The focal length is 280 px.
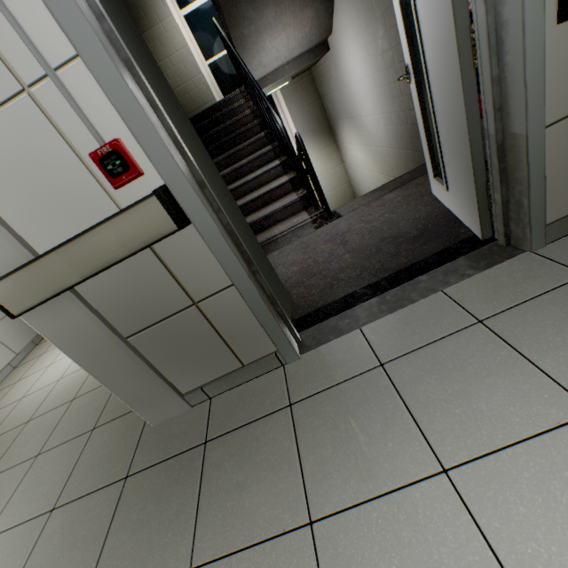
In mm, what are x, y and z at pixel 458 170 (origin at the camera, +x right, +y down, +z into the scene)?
(1084, -703, 1766)

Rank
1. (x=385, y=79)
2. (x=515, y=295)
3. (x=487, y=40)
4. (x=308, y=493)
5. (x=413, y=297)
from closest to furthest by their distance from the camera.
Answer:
(x=308, y=493)
(x=487, y=40)
(x=515, y=295)
(x=413, y=297)
(x=385, y=79)

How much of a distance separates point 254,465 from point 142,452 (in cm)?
80

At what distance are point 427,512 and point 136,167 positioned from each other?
1.57 m

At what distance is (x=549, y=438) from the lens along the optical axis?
904 millimetres

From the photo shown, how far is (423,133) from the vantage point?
7.11ft

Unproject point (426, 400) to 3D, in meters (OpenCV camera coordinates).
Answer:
(0.58, 0.48, 1.17)

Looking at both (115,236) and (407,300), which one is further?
(407,300)

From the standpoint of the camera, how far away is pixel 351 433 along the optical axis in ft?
3.92

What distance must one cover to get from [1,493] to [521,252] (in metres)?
3.62

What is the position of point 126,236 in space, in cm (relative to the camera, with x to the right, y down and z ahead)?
(-66, -20, 120)

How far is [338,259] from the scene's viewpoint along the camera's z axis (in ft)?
7.86

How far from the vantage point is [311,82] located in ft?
20.6

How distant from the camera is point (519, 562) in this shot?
0.74 metres

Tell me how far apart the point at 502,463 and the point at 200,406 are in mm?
1482

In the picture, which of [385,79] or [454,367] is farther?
[385,79]

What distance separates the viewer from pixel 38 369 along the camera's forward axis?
141 inches

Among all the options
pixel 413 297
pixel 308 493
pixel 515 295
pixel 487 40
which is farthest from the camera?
pixel 413 297

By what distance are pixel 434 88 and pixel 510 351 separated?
1543mm

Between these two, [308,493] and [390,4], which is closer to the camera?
[308,493]

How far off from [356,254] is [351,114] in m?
4.06

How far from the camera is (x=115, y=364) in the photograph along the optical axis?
1.53 meters

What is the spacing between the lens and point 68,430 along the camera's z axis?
2.17 meters
